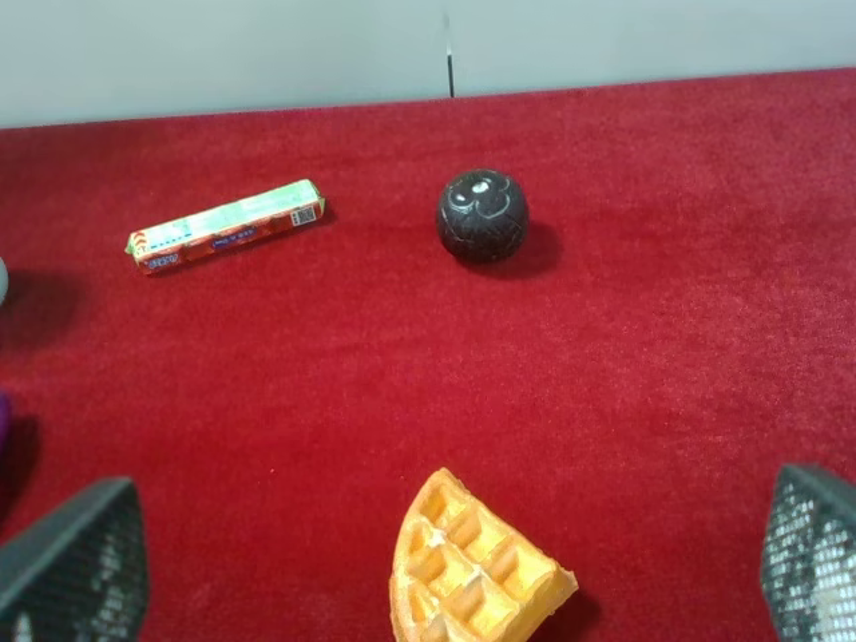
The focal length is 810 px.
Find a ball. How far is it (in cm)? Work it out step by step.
Position in the image: (484, 214)
Opposite edges: (482, 169), (482, 262)
Size in the image = 262 - 169 = 93 px
Physical size ≈ 5.9 cm
Depth = focal length × physical size / size in the image = 810 × 5.9 / 93 = 51.4 cm
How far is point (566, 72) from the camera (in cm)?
65.6
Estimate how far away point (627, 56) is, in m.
0.647
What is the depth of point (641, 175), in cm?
57.9
